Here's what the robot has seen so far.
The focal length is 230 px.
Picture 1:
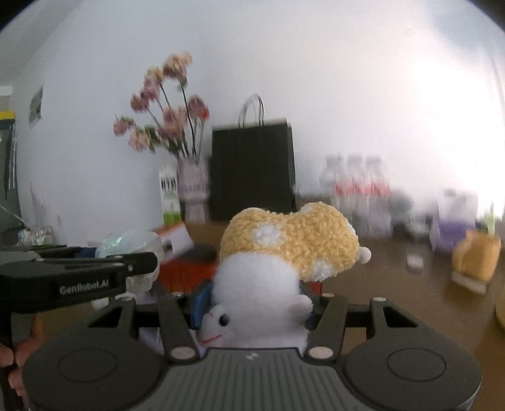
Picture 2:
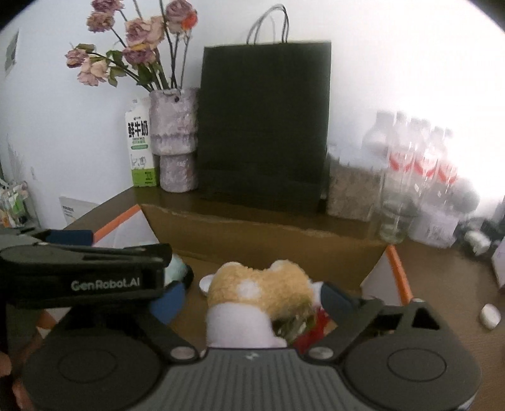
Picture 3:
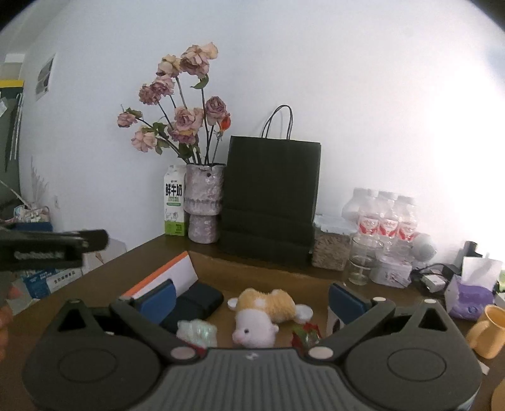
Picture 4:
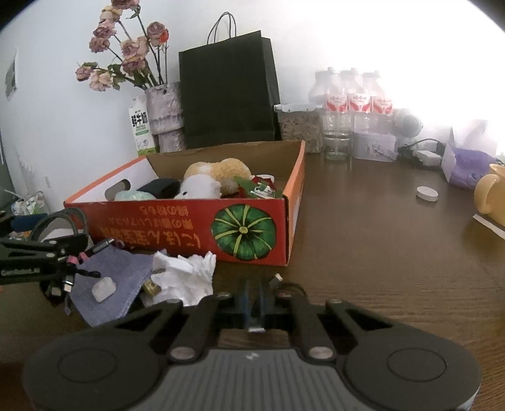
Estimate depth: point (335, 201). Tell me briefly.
Point (335, 201) sits about 32.5 cm away.
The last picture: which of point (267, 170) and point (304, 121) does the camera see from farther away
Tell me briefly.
That's point (304, 121).
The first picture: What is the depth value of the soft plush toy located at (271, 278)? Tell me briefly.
About 11.3 cm.
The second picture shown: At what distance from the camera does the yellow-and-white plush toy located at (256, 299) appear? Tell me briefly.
Approximately 19.2 cm.
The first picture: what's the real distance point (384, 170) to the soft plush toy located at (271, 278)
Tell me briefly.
~69.6 cm
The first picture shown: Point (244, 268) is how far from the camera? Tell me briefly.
Roughly 12.0 cm.
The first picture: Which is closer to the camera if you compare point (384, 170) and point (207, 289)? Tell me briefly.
Point (207, 289), by the look of it.
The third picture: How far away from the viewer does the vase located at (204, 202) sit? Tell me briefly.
Its depth is about 67.5 cm.
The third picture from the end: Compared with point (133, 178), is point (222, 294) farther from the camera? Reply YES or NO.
NO.
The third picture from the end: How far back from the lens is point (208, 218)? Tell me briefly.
28.7 cm from the camera.
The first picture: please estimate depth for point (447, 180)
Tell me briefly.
About 59.4 cm.
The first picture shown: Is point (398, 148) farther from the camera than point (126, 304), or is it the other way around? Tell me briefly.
Point (398, 148), by depth.
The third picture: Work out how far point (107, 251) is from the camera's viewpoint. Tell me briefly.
That's 108.8 cm.
